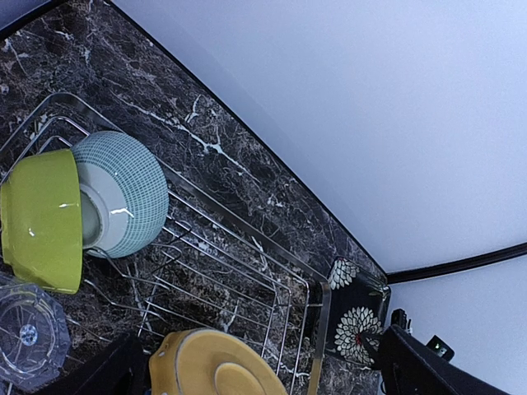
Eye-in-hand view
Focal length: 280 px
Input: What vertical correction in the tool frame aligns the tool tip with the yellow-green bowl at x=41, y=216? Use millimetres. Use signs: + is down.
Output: -22
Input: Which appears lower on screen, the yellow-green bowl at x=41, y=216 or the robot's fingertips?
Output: the robot's fingertips
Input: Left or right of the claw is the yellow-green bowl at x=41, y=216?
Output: left
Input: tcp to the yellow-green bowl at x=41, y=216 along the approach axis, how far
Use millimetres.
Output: 56
